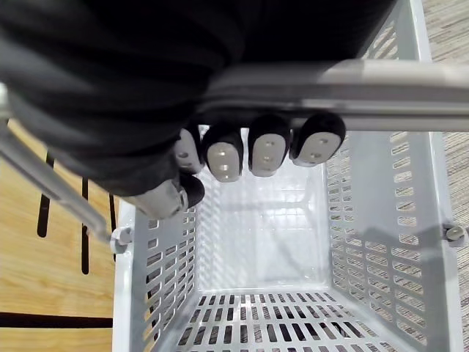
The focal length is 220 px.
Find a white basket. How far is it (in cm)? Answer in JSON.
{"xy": [327, 258], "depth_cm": 34.5}
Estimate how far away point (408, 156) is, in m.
0.191
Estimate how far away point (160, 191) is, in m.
0.080
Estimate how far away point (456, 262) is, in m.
0.159
